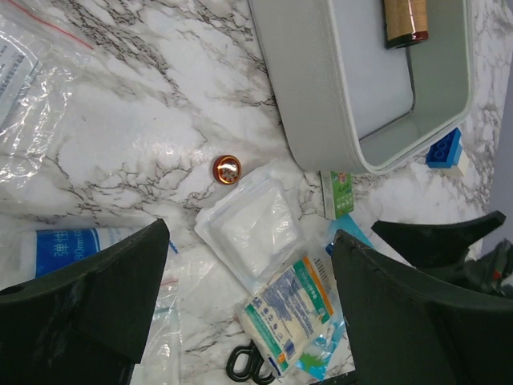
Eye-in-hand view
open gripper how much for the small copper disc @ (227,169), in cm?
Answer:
2.5 centimetres
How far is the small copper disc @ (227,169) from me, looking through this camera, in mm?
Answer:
271 millimetres
